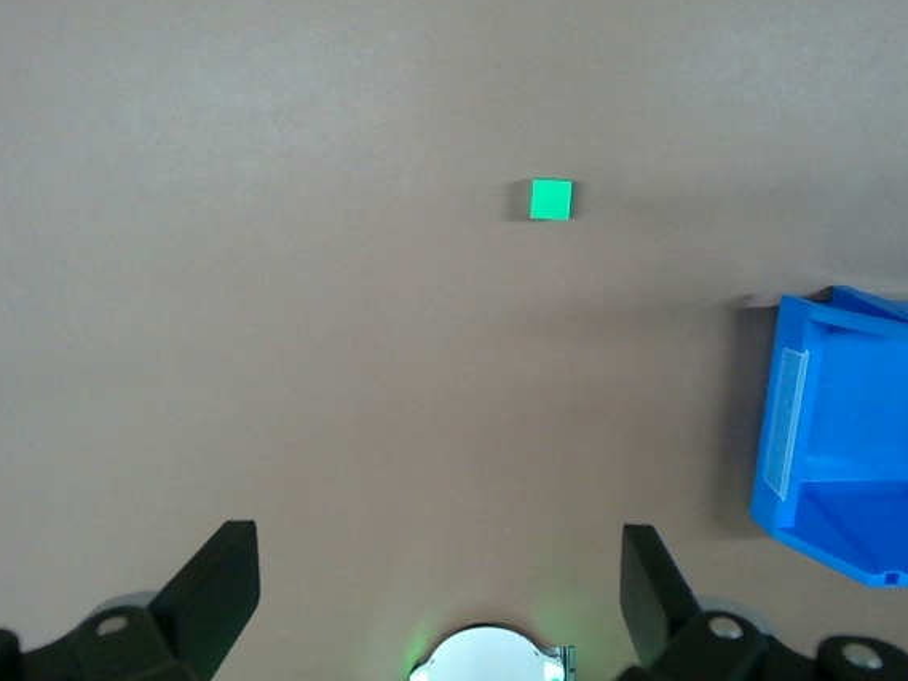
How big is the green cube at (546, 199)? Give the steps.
Physical size ≈ 3.9 cm
Opposite edges: (530, 199), (572, 199)
Size in pixels = 572 - 530 = 42 px
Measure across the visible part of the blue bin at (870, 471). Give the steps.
Physical size ≈ 27.3 cm
Opposite edges: (868, 294), (868, 584)
Size in pixels = 584 - 294 = 290 px
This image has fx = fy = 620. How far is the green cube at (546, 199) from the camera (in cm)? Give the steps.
Depth = focal length * physical size / size in pixels = 620 * 3.9 / 42 = 57.6 cm
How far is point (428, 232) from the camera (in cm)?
60.9
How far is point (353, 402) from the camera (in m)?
0.655
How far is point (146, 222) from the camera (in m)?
0.606
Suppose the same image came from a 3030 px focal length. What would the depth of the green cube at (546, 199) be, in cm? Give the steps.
Depth = focal length * physical size / size in pixels = 3030 * 3.9 / 42 = 281.4 cm
